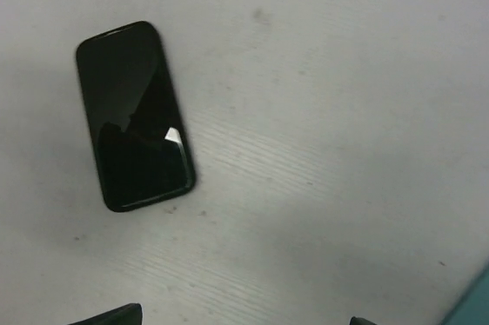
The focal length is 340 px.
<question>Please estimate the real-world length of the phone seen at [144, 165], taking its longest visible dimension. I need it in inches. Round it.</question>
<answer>A ruler laid along the phone seen at [144, 165] would read about 5 inches.</answer>
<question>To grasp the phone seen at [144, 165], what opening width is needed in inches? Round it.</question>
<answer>A gripper closing on the phone seen at [144, 165] needs an opening of about 3 inches.</answer>
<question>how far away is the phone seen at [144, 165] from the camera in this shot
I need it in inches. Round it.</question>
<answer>The depth of the phone seen at [144, 165] is 10 inches.</answer>
